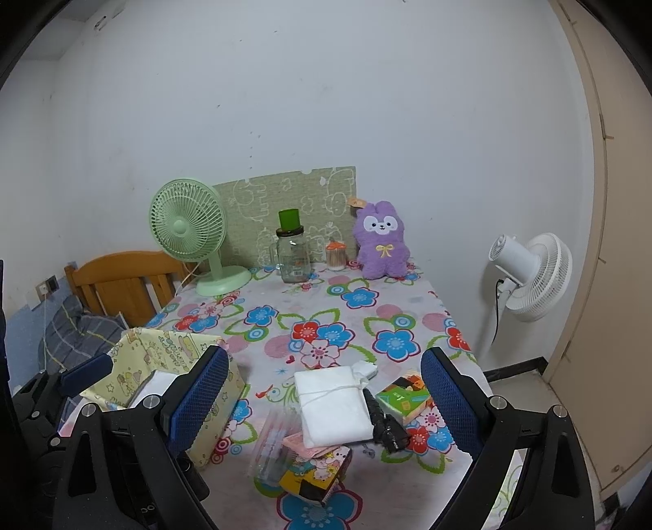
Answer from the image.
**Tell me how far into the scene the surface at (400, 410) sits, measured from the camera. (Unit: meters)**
Somewhere near 0.255 m.

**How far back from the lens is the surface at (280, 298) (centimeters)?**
It's roughly 59.5 cm from the lens.

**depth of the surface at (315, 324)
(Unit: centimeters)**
It's about 48.4 cm away.

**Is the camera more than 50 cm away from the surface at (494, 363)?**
Yes.

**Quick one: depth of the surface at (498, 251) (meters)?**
Maybe 0.594 m.

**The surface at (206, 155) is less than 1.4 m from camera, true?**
Yes.

